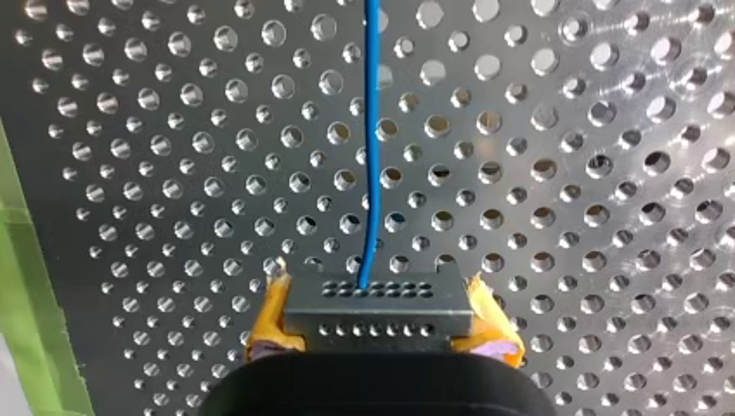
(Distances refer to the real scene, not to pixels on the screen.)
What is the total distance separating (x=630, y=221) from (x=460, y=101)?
82mm

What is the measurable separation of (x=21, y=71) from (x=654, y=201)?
26.8cm

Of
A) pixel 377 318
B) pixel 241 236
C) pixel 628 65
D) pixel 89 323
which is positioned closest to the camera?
pixel 377 318

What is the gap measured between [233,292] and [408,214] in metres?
0.096

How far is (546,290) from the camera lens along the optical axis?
22.4 cm

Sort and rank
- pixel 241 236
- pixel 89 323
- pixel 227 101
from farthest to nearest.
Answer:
pixel 89 323
pixel 241 236
pixel 227 101

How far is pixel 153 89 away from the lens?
0.220 meters

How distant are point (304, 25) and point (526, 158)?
10.0 cm

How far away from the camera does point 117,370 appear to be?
0.941 ft

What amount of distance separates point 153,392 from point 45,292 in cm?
7.8

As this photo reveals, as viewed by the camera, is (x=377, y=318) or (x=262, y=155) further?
(x=262, y=155)

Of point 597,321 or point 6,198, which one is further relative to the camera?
point 6,198

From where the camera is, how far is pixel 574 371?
23.7cm

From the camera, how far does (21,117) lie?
0.773 feet

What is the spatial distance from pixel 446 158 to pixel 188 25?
115 millimetres

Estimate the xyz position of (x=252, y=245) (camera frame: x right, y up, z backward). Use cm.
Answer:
(-5.5, -1.1, -24.4)

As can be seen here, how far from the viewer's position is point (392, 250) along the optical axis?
23.0 centimetres

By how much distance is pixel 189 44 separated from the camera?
0.690ft

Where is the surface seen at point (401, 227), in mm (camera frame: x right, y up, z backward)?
(14, -2, -226)

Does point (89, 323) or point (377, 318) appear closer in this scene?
point (377, 318)

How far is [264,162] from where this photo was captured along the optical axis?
22.4cm

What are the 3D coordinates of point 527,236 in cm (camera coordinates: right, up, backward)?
(6.5, -0.6, -21.6)

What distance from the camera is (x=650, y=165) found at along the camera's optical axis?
203 mm
